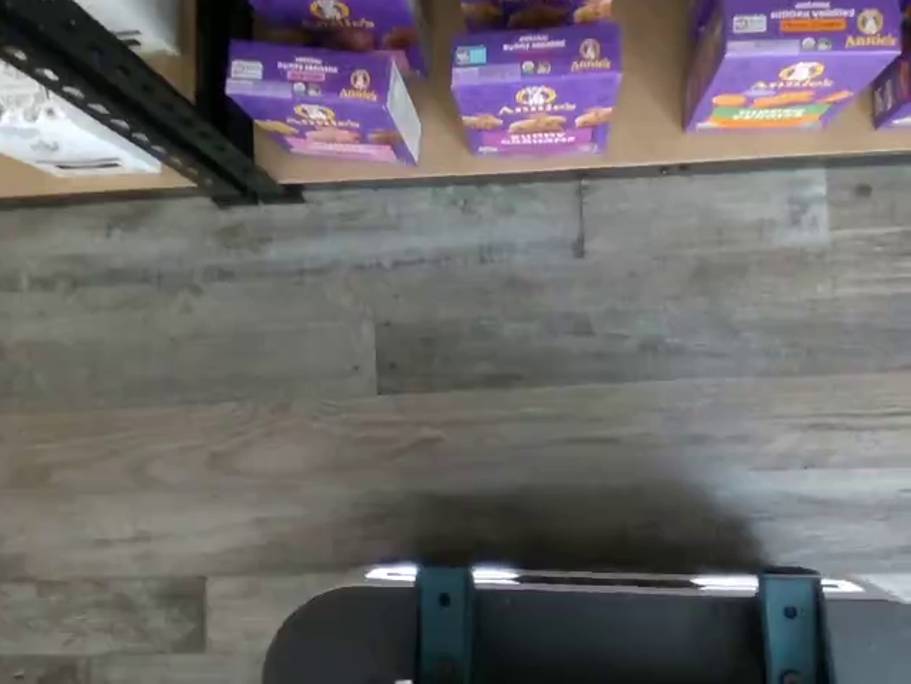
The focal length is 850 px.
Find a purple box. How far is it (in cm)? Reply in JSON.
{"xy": [535, 91], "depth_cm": 72.7}
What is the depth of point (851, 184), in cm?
93.9
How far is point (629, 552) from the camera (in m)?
0.93
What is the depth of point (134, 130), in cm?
75.1
